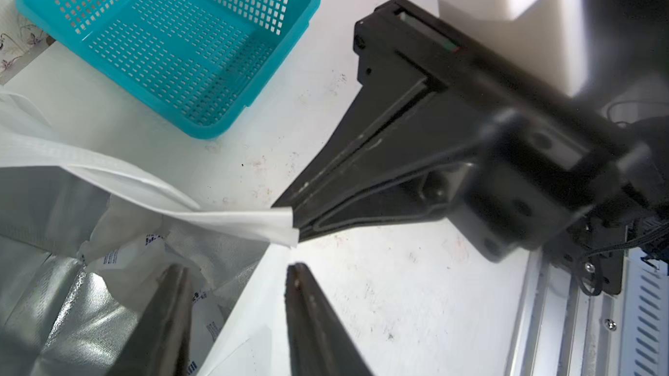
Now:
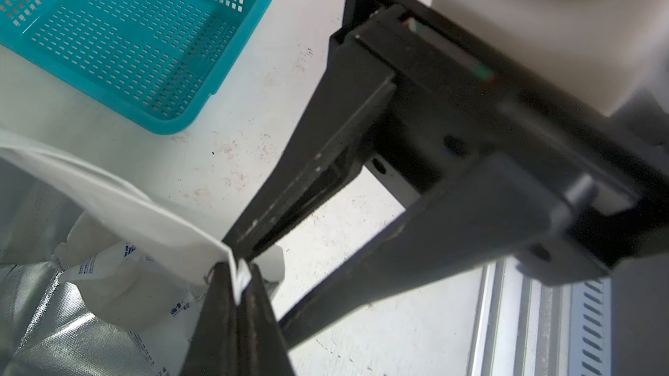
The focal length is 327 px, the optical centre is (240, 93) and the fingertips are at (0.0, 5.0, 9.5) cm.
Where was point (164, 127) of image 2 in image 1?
[200, 131]
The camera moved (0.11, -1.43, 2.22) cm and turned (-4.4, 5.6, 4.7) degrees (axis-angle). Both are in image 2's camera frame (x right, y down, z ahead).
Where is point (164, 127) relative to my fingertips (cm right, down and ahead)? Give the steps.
In image 1: (200, 131)
Lens distortion: small
Corrected for the turn = (200, 131) rotated by (4.4, -5.6, -4.7) degrees = (170, 111)
Shift in y = 111 - 127 = -16 px
Pixels from centre = 111 - 93 = 18 px
Depth = (focal length · move down - pixels from centre · move ahead) / shift = (327 · (-1.43) - 18 · 2.22) / (-16) = (-467.61 - 39.96) / (-16) = -507.57 / (-16) = 31.7 cm
Right of the camera ≈ -7.4 cm
Down from the camera ≈ 3.1 cm
Offset = (right, down, depth) - fingertips = (-7.4, 3.1, 31.7) - (0.0, 5.0, 9.5) = (-7.4, -1.9, 22.2) cm
Is that point where the fingertips would close? no
